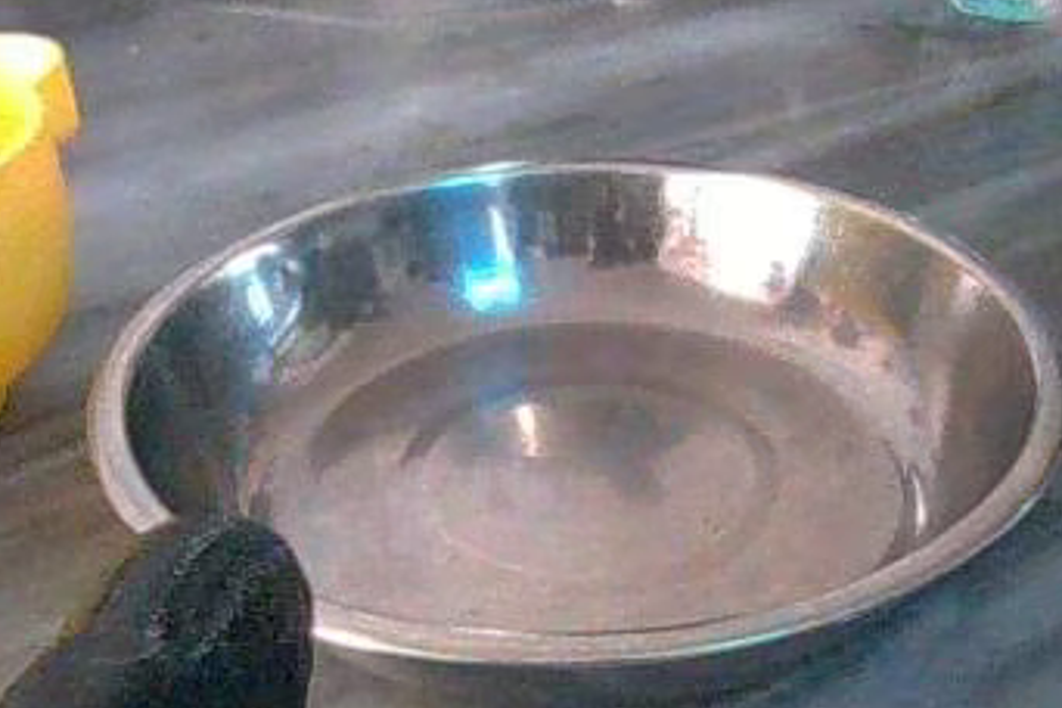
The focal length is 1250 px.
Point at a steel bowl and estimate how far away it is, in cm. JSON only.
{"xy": [597, 423], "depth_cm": 24.6}
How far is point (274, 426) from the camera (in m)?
0.232
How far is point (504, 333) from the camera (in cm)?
26.3
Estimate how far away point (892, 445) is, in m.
0.234
